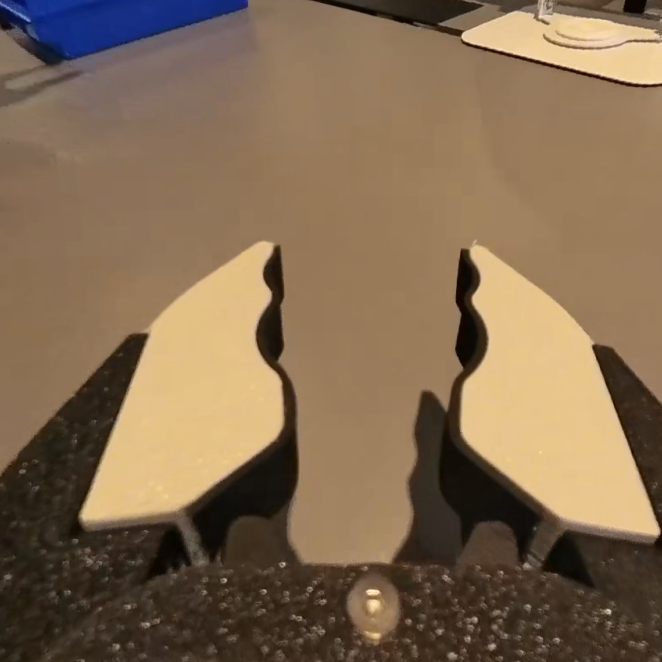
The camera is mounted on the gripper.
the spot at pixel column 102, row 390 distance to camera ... 0.08 m.
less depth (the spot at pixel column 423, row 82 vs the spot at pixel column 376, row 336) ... The spot at pixel column 376, row 336.
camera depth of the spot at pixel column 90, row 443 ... 0.07 m.
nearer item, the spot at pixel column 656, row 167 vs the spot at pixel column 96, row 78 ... The spot at pixel column 656, row 167.
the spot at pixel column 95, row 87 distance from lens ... 0.50 m.
